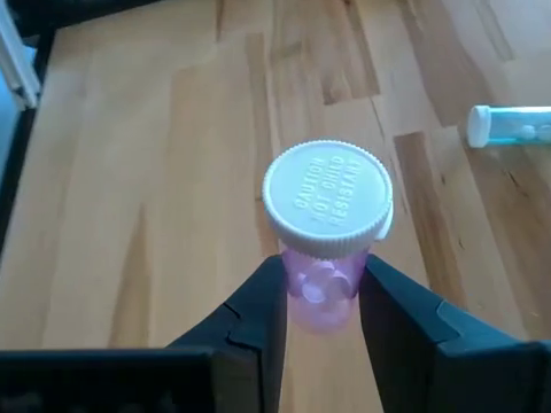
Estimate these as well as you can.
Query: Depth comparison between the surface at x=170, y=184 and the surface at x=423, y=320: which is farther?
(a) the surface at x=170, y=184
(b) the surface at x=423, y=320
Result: a
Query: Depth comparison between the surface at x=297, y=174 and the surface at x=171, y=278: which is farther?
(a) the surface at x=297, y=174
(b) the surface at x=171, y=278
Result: b
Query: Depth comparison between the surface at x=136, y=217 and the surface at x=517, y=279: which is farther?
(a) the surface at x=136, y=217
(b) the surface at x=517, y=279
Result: a
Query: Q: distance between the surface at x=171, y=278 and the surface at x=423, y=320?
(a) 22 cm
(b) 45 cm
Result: a
